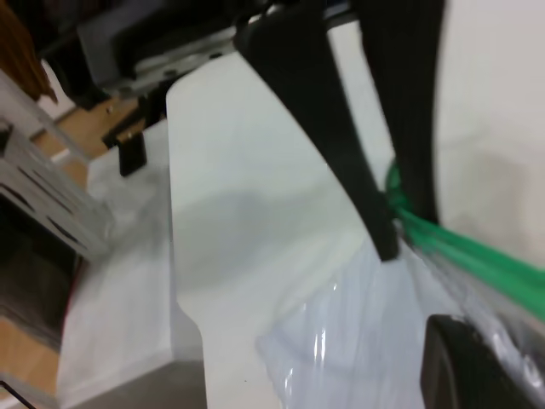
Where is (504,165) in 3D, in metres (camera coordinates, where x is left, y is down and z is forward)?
(-0.176, -0.032, 0.389)

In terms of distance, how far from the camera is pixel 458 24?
0.508m

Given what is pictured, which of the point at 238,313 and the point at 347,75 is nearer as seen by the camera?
the point at 238,313

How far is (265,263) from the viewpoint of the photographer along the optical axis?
1.494 feet

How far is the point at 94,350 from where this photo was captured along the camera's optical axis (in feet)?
3.350

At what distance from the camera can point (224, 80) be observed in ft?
2.247

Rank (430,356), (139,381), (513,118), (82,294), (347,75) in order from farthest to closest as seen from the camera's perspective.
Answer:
1. (82,294)
2. (139,381)
3. (347,75)
4. (513,118)
5. (430,356)

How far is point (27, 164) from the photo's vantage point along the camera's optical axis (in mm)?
1181

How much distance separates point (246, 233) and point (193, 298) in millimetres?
78

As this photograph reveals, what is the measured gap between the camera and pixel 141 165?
136.2cm

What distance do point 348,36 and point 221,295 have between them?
0.330 meters

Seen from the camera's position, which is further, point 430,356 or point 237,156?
point 237,156

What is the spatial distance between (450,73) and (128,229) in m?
0.900

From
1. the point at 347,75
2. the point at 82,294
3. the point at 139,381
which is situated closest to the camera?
the point at 347,75

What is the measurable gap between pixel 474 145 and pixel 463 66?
0.097 metres

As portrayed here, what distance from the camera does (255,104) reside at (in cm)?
61.6

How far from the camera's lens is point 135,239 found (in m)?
1.170

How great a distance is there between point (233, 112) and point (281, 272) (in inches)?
10.26

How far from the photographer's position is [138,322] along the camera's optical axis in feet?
3.303

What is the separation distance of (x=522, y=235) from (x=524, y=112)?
4.50 inches

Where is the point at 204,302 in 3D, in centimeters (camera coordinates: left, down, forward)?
(5.7, 8.5, 46.9)

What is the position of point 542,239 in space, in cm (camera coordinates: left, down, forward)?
(-18.0, 2.0, 34.2)
